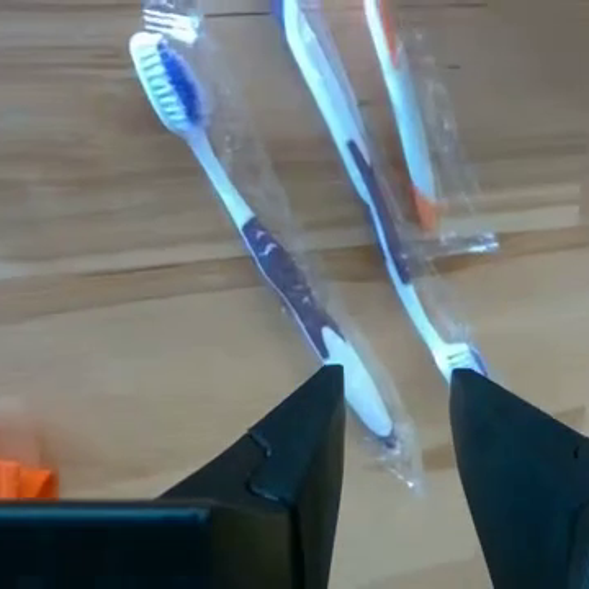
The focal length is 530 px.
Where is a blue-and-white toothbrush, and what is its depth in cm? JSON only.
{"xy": [164, 72], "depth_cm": 15.5}
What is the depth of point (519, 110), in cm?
20.5
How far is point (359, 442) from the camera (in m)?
0.243
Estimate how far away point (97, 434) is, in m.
0.207
